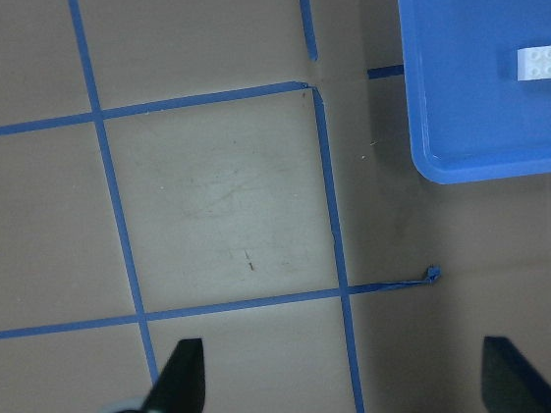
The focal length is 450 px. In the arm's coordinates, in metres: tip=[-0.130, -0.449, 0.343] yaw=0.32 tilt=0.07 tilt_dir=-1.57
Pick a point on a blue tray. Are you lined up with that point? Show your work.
Blue tray: at (478, 1)
Going straight down, the gripper lands at: (328, 177)
Error right in the picture ≈ 0.157 m
Error up in the picture ≈ 0.184 m
Picture right, in the arm's axes = (cos(yaw), sin(yaw)) = (cos(0.32), sin(0.32)) = (0.949, 0.315)
Picture up, in the arm's axes = (-sin(yaw), cos(yaw)) = (-0.315, 0.949)
Move = error right * picture right + error up * picture up = 0.157 * (0.949, 0.315) + 0.184 * (-0.315, 0.949) = (0.091, 0.224) m
Goal = tip + move = (-0.130, -0.449) + (0.091, 0.224) = (-0.039, -0.225) m
Length of the move = sqrt(0.091^2 + 0.224^2) = 0.242 m
Lined up (within 0.02 m)? 0.242 >= 0.02, so no
